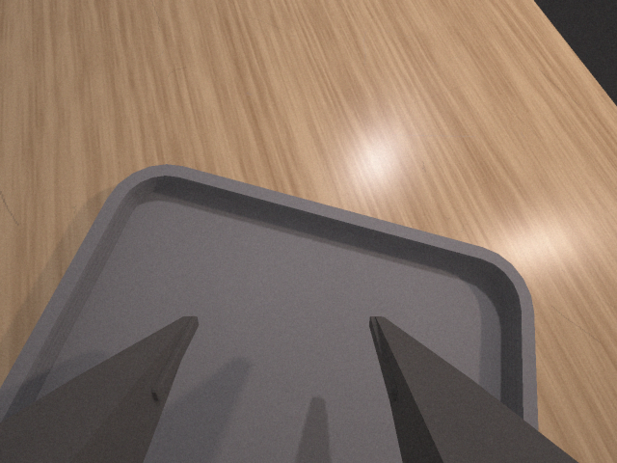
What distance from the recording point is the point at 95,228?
0.138 meters

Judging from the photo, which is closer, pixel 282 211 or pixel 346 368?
pixel 346 368

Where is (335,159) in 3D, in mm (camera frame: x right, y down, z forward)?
(18, -48, 184)

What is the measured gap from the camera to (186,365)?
0.439 feet

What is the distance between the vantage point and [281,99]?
196 mm

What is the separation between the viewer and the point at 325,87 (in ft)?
0.667

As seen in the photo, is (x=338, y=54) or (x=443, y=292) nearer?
(x=443, y=292)

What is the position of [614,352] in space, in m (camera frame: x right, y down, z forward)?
(0.176, 0.070, 0.159)

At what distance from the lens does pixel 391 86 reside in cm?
21.0

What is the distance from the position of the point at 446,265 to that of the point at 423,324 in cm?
3.8

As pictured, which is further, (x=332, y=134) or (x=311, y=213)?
(x=332, y=134)

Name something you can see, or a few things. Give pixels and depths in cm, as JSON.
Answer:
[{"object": "tray", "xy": [274, 318], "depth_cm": 14.5}]

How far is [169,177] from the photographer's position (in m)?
0.152

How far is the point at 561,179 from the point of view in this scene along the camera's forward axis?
0.197 m

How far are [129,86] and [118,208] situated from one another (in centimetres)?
9.9

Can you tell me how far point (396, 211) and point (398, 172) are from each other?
0.029 m

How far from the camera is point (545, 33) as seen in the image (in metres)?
0.249

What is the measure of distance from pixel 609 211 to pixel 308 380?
0.232m
